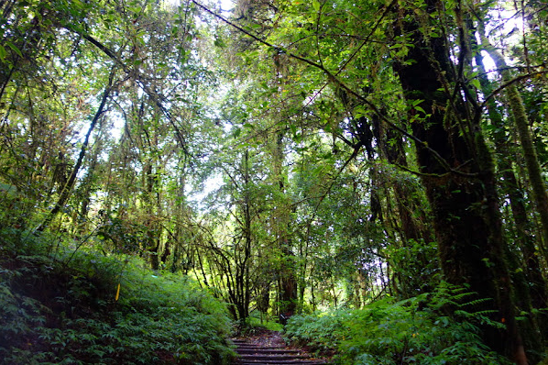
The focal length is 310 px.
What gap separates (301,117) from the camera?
4193 millimetres

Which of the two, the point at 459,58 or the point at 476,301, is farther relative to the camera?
the point at 476,301

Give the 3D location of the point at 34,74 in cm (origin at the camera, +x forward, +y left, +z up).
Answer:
(482, 369, 166)

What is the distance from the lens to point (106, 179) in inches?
246

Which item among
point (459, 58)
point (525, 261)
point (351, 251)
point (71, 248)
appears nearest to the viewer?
point (459, 58)

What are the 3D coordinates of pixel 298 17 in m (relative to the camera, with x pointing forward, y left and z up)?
(5.22, -0.40, 2.73)

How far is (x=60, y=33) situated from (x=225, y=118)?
6947 mm

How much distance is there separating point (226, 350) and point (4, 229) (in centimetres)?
425

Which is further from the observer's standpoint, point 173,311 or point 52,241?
point 173,311

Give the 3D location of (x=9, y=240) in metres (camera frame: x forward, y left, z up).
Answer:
(4.70, 3.98, -0.88)

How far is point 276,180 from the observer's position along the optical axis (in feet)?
38.4

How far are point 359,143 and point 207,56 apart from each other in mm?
4166

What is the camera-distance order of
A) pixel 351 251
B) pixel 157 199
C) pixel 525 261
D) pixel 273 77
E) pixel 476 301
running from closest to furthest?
pixel 476 301, pixel 525 261, pixel 273 77, pixel 351 251, pixel 157 199

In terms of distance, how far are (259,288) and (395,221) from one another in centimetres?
628

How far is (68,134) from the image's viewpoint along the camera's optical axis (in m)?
6.18

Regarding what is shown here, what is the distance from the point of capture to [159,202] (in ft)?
29.9

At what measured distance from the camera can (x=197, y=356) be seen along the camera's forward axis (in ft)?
17.4

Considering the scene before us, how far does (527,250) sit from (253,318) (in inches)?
409

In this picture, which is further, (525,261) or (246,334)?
(246,334)

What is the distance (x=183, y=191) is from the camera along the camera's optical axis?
10119 mm

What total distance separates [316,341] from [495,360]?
4861 millimetres

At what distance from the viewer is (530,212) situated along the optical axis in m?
3.91

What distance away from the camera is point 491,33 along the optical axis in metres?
3.68
